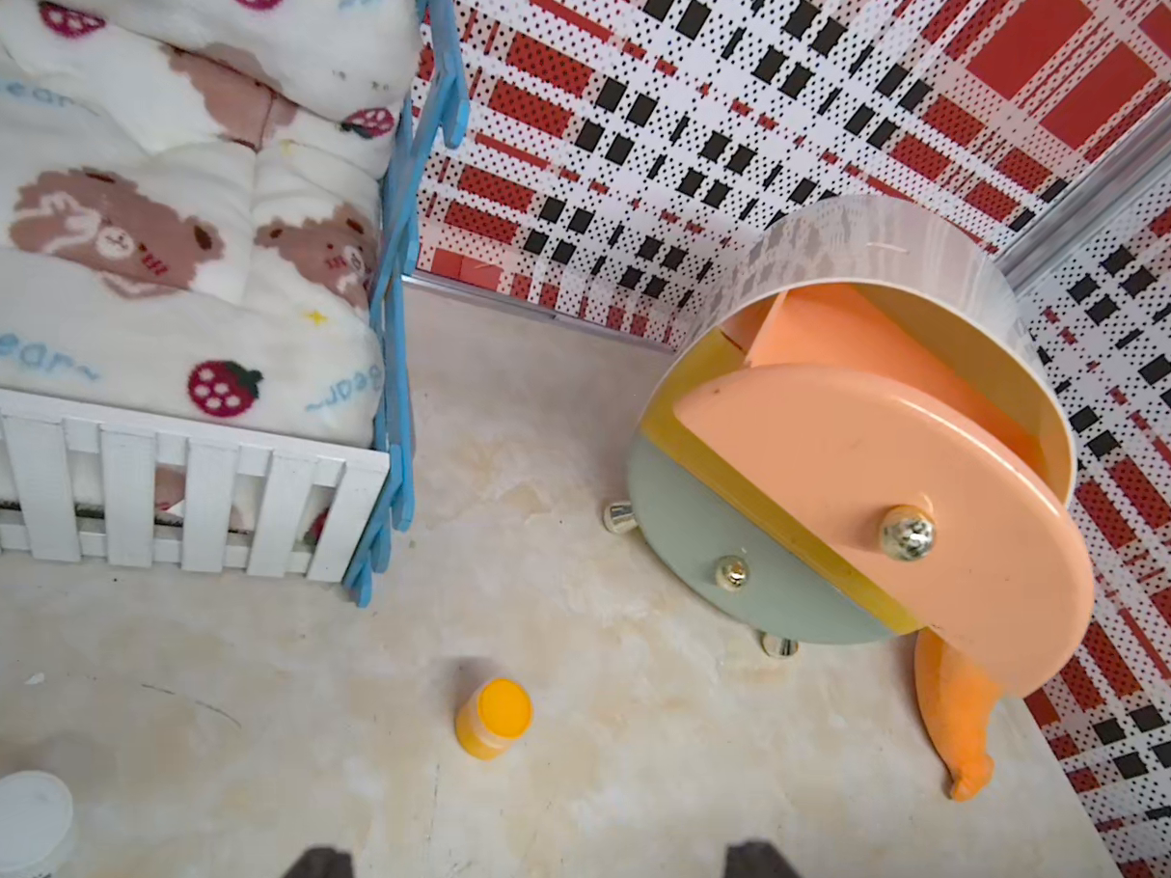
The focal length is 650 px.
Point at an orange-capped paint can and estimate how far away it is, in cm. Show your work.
Location: (494, 718)
Opposite edges: (464, 747), (523, 689)
Size in the image = √((523 − 464)² + (747 − 689)²) = 83 px
Actual size ≈ 4.2 cm
Distance from the camera = focal length × actual size / size in the image = 650 × 4.2 / 83 = 32.9 cm
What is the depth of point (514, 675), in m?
0.397
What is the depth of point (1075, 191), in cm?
66.2
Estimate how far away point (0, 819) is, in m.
0.234
